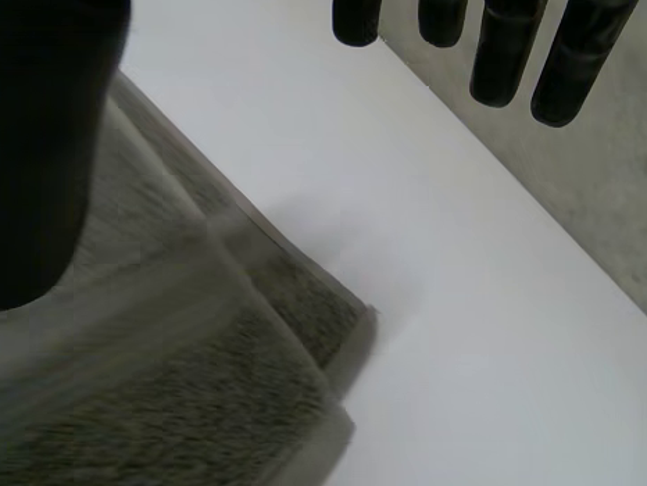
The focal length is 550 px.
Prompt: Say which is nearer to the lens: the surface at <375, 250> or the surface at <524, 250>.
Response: the surface at <375, 250>

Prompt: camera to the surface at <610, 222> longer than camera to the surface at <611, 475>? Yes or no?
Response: yes

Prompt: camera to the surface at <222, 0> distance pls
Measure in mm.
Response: 435 millimeters

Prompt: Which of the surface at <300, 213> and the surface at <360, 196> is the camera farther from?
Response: the surface at <360, 196>

